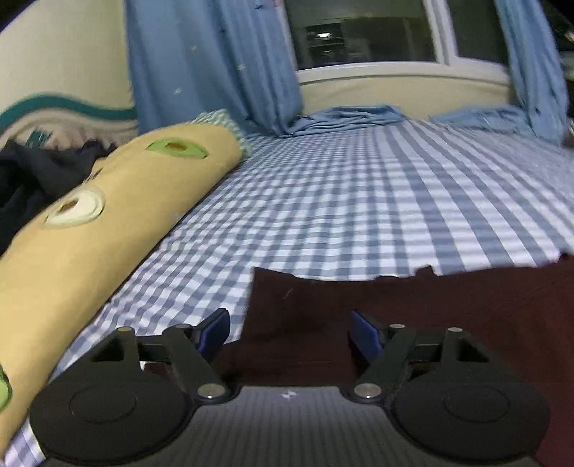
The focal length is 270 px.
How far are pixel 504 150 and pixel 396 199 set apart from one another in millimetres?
534

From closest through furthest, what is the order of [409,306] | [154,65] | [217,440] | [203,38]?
[217,440], [409,306], [203,38], [154,65]

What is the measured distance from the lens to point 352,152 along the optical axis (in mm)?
647

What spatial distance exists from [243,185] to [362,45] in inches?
43.63

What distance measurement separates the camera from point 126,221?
13.05 inches

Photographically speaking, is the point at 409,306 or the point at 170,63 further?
the point at 170,63

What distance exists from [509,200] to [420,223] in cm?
19.5

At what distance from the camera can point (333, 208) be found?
1.278 ft

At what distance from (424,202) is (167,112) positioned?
1.384m

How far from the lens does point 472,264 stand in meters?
0.226

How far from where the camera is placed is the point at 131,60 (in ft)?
3.282

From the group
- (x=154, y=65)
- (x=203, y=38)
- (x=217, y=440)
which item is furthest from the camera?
(x=154, y=65)

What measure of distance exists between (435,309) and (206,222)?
0.372m

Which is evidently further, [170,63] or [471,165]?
[170,63]

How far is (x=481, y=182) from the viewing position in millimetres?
386

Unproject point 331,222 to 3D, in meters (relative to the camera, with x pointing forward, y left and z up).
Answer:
(0.350, -0.055, 0.036)

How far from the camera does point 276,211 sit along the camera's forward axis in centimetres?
41.7

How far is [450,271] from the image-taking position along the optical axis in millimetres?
226

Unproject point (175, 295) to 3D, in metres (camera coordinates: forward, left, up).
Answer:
(0.273, 0.127, -0.051)

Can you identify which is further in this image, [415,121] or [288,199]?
[415,121]

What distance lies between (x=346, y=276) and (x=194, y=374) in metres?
0.205

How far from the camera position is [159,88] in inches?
43.71

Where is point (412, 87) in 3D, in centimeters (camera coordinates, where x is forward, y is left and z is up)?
(101.0, -58.9, 78.1)
